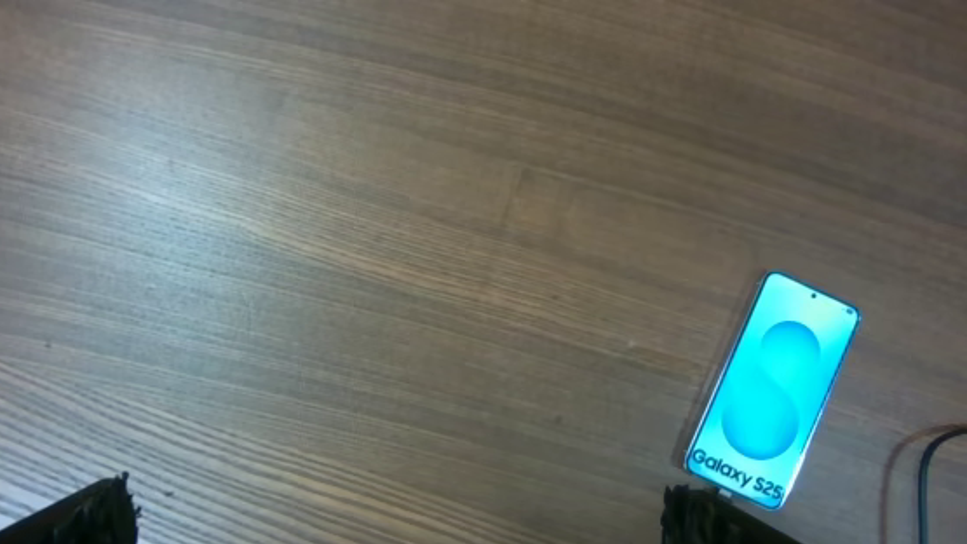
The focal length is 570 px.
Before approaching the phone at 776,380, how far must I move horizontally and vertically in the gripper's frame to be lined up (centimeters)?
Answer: 24.3 to the right, 13.1 down
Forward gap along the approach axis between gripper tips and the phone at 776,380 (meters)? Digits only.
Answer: 0.245
